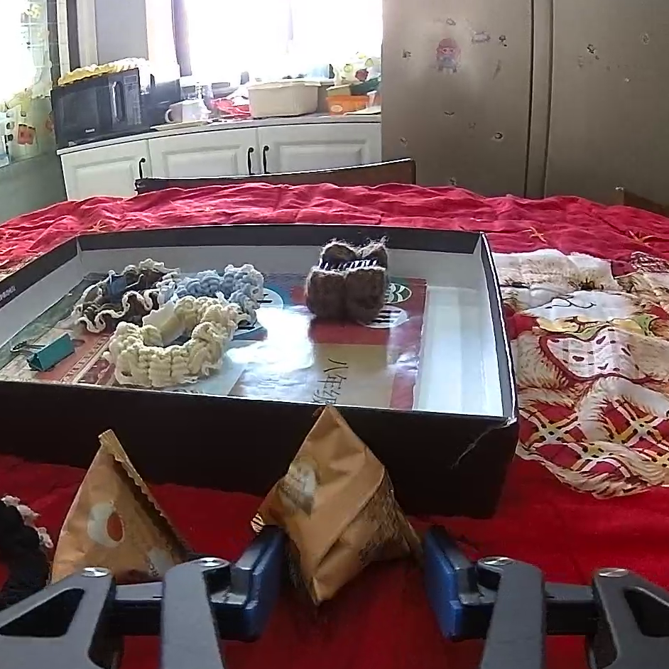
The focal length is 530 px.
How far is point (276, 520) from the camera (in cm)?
13.5
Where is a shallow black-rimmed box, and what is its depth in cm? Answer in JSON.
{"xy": [447, 454], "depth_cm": 16.4}
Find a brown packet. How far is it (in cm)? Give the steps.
Location: (344, 522)
Endpoints: (291, 540), (386, 471)
Size in the image = √((386 − 291)² + (540 − 471)²) = 117 px
Real size ≈ 3.0 cm
Distance = focal length × real size / size in the image = 530 × 3.0 / 117 = 13.6 cm
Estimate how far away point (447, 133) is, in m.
1.243
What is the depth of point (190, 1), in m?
1.741
